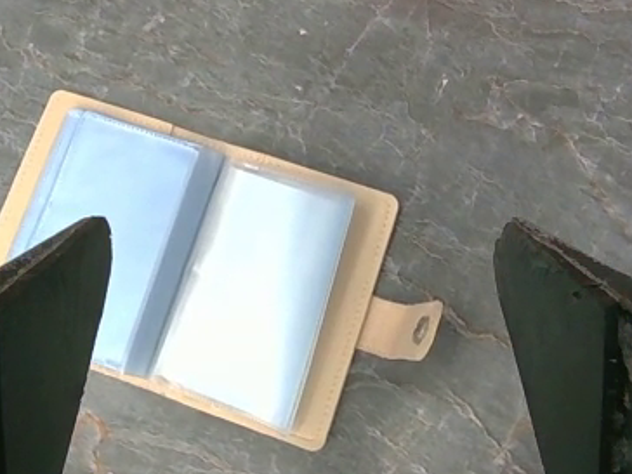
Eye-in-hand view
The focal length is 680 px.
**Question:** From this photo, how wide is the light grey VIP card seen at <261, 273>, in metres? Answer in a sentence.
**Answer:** The true width of the light grey VIP card seen at <261, 273> is 0.058 m.

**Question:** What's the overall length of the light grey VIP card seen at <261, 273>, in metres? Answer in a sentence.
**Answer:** End to end, the light grey VIP card seen at <261, 273> spans about 0.091 m.

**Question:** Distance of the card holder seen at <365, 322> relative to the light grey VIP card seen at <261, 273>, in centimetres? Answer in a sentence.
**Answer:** The distance from the light grey VIP card seen at <261, 273> to the card holder seen at <365, 322> is 4.6 cm.

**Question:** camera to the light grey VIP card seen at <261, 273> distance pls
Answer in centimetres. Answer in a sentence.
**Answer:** Measured from the camera, the light grey VIP card seen at <261, 273> is 26.8 cm away.

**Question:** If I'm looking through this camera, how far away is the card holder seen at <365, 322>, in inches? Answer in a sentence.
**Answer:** The card holder seen at <365, 322> sits 10.7 in from the camera.

